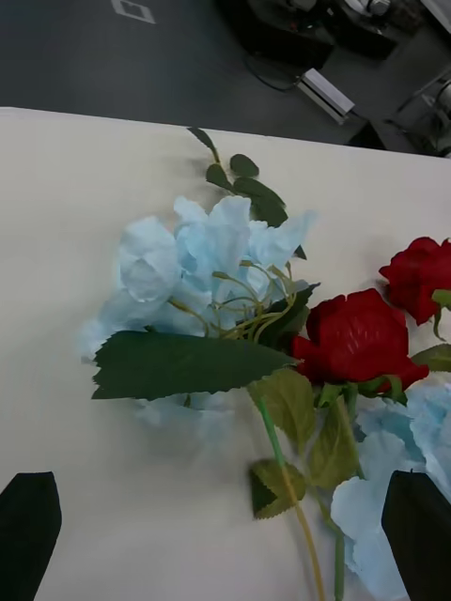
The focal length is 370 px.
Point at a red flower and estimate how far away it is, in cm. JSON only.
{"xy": [359, 337], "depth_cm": 23.4}
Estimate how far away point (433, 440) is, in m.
0.216
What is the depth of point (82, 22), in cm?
170.0
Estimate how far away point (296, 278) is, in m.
0.336
